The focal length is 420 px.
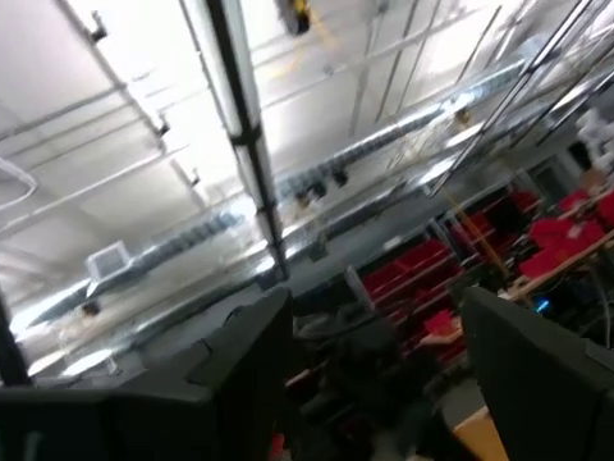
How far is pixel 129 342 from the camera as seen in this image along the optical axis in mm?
4551

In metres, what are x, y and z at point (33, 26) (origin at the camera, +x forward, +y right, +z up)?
(1.964, -1.233, 0.924)

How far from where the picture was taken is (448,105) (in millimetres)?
3965

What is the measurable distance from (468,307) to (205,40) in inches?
70.05

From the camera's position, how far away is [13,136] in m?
2.430

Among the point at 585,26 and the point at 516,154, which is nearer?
the point at 585,26

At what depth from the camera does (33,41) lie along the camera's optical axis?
202.7 cm

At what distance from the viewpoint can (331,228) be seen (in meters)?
4.689

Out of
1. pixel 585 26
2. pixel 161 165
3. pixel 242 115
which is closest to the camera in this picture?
pixel 242 115

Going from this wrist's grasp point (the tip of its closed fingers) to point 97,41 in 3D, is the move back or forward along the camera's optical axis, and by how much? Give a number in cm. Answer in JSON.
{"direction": "forward", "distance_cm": 199.5}

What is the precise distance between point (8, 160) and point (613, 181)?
391.0 cm

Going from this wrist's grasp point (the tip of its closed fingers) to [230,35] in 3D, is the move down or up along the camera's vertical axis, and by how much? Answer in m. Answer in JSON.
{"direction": "up", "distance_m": 0.779}

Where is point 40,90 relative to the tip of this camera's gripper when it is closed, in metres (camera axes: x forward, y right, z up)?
(2.154, -1.407, 0.751)

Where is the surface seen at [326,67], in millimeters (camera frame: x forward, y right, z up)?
(3051, 151, 1198)

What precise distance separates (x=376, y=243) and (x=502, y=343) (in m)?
4.564

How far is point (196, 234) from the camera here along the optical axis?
384.0 centimetres

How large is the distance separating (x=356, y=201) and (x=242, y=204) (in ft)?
4.521

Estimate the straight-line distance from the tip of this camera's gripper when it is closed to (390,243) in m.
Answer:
4.431

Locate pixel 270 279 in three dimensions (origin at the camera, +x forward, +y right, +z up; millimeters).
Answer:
(4880, -412, -573)

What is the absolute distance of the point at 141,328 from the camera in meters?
4.562

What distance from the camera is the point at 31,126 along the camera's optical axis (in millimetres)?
2420

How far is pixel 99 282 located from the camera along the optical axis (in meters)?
3.632

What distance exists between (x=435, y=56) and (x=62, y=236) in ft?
11.254

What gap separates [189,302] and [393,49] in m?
3.288

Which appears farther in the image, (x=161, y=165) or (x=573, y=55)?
(x=573, y=55)

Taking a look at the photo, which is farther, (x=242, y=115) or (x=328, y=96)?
(x=328, y=96)

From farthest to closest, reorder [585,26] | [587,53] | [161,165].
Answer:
[587,53]
[585,26]
[161,165]
